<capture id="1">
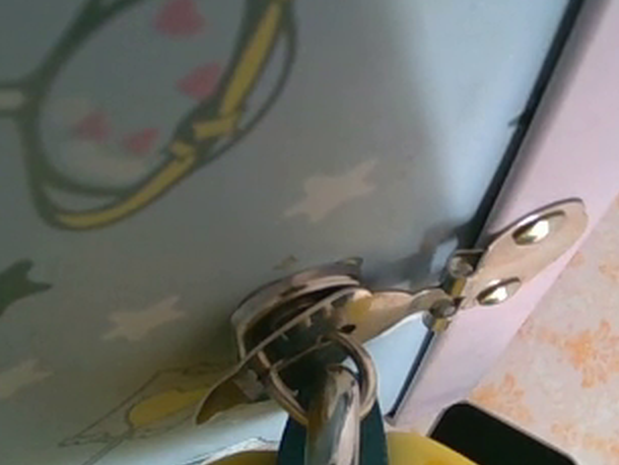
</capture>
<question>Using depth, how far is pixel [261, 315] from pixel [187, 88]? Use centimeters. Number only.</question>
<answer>3.3</answer>
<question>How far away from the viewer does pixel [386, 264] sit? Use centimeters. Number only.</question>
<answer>7.8</answer>
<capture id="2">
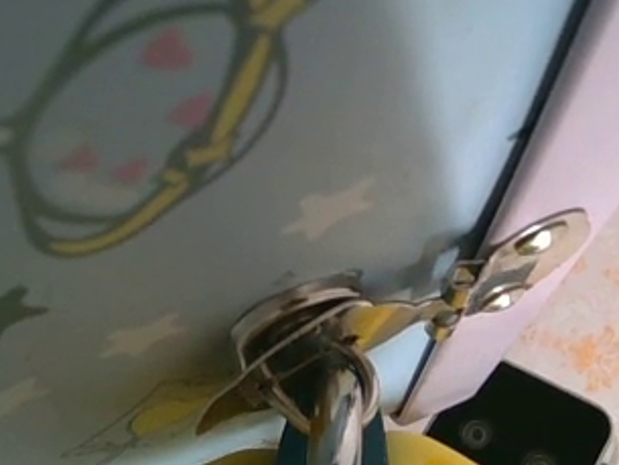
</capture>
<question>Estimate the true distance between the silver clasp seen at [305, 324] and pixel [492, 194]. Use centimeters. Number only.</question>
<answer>2.3</answer>
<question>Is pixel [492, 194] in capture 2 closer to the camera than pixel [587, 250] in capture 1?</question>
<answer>Yes</answer>
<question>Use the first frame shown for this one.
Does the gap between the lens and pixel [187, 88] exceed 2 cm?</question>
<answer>Yes</answer>
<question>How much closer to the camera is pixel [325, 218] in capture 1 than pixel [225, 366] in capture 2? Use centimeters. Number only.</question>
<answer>2.3</answer>
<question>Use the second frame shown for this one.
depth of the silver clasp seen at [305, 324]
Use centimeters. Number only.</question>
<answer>8.1</answer>
